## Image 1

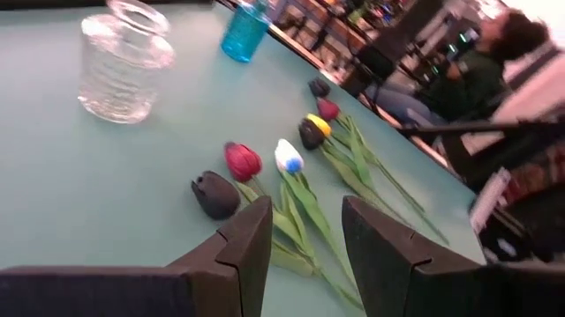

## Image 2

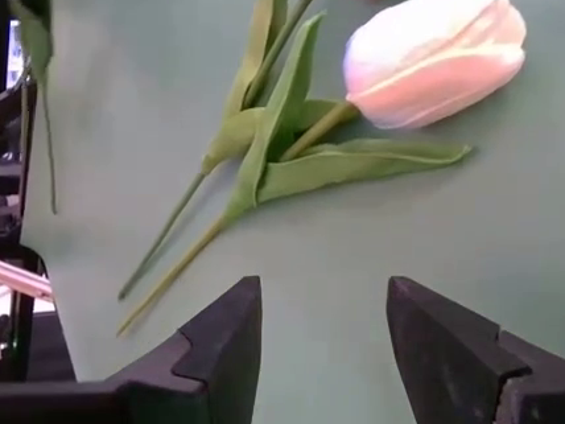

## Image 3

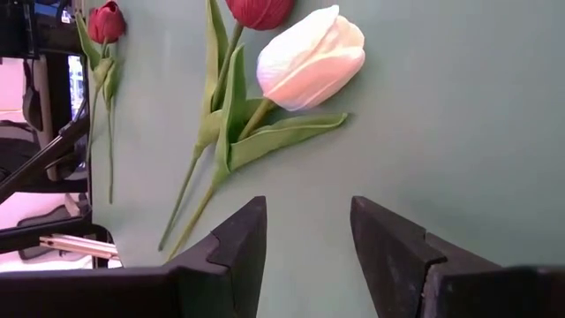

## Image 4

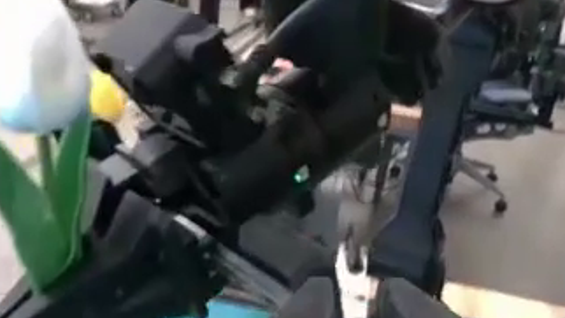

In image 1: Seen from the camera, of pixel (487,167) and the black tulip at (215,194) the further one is pixel (487,167).
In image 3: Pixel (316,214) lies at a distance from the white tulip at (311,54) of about 3 in.
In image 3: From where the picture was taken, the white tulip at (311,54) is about 4 in away.
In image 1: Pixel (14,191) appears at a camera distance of 7 in.
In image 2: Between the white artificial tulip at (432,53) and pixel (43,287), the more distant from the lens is pixel (43,287).
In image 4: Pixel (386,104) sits 11 in from the camera.
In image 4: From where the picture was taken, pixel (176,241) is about 9 in away.
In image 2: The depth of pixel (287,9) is 7 in.
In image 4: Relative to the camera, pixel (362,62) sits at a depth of 10 in.
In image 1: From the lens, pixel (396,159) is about 23 in away.
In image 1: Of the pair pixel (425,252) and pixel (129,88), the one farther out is pixel (129,88).
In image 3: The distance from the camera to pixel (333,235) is 6 in.
